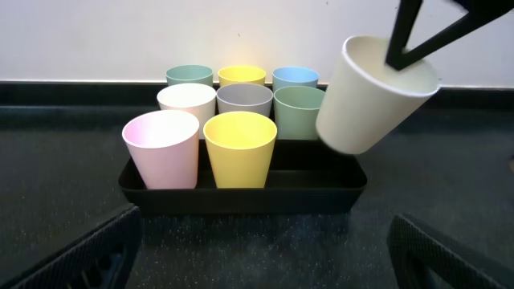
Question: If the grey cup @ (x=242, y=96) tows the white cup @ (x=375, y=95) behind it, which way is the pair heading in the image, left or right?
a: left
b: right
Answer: a

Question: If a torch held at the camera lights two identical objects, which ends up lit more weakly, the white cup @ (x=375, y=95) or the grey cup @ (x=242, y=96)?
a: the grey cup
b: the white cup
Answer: a

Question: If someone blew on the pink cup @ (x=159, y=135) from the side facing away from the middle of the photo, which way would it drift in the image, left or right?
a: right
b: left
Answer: a

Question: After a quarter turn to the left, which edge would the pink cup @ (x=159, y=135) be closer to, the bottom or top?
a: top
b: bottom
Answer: b

